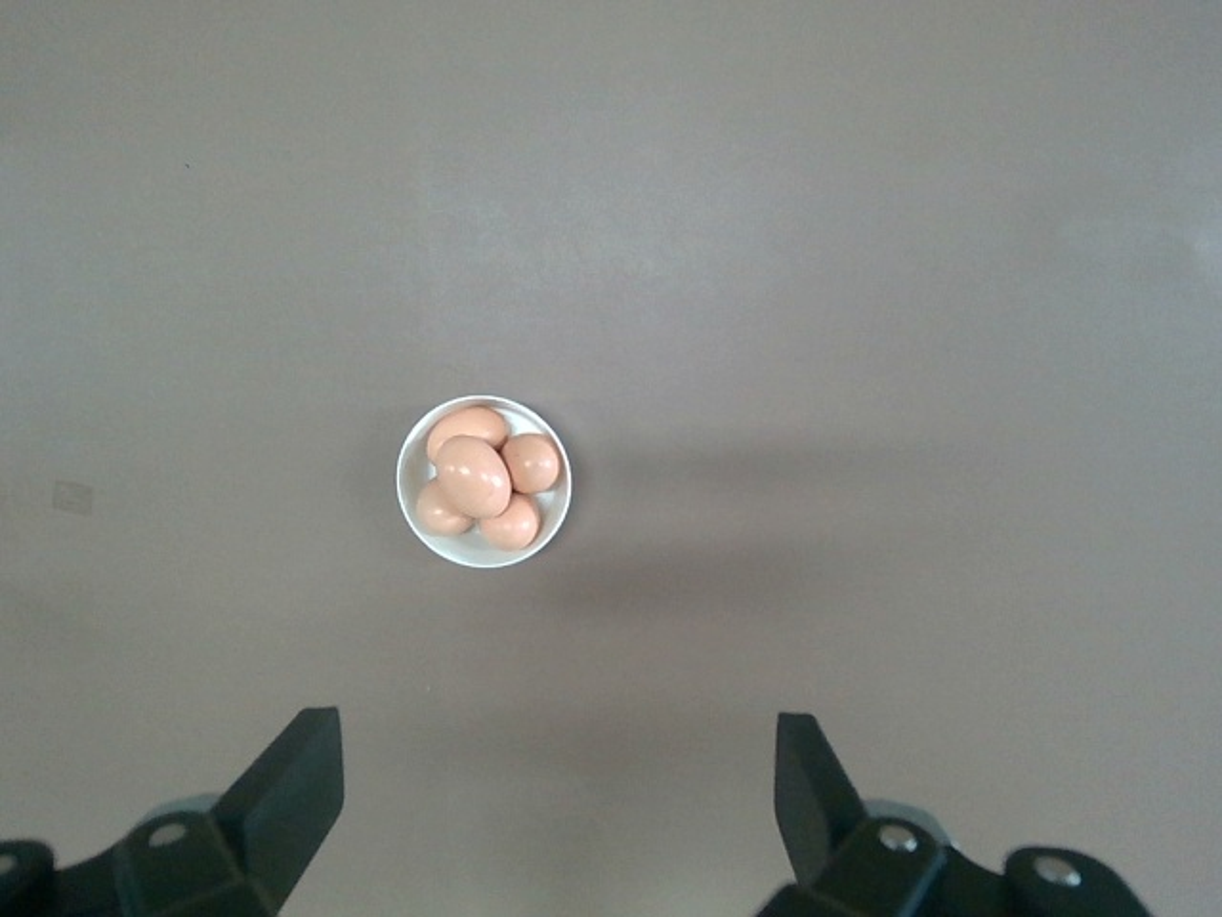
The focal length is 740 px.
Operator: Claim one: the bowl at 468,549 is bigger than the egg at 472,476. Claim two: the egg at 472,476 is bigger than the bowl at 468,549. Which claim is true, claim one or claim two?
Robot: claim one
Operator: Suppose a gap were cut just big enough for the bowl at 468,549 to drop through. Could the egg at 472,476 be dropped through it?
Robot: yes
